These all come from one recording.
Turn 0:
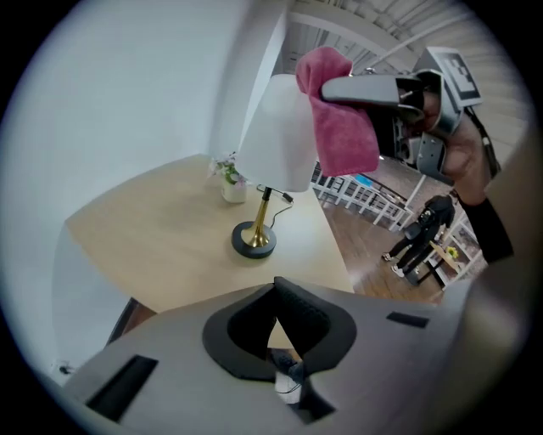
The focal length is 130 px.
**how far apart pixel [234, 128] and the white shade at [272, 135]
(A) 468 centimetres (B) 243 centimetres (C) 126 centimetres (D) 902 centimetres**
(C) 126 centimetres

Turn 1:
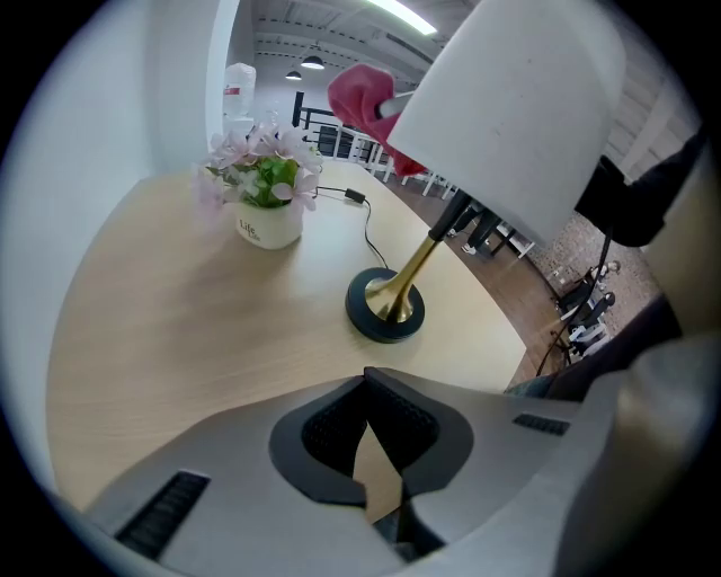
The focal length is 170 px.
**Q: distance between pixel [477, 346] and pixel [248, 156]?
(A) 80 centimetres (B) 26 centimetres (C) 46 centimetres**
(C) 46 centimetres

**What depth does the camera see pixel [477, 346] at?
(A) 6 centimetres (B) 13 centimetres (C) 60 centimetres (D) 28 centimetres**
(D) 28 centimetres

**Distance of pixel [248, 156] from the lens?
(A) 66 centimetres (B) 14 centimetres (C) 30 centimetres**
(B) 14 centimetres

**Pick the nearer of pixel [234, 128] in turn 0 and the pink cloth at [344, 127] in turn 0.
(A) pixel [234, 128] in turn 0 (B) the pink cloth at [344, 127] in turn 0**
(B) the pink cloth at [344, 127] in turn 0

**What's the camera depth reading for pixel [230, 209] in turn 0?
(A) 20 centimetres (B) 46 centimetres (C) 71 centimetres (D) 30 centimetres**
(B) 46 centimetres

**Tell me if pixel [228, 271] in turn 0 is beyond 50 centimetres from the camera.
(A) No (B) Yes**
(A) No

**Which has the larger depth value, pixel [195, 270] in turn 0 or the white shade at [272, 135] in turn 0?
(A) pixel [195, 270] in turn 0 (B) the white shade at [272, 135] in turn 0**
(A) pixel [195, 270] in turn 0

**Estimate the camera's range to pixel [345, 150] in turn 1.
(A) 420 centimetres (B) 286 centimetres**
(B) 286 centimetres

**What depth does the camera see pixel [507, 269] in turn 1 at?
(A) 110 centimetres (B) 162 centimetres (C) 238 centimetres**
(C) 238 centimetres

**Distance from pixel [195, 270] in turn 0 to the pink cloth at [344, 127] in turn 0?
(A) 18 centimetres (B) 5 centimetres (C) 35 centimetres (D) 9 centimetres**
(C) 35 centimetres

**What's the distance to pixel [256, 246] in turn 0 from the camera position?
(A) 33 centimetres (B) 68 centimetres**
(A) 33 centimetres

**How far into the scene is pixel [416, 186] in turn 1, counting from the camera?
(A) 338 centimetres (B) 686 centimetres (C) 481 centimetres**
(A) 338 centimetres

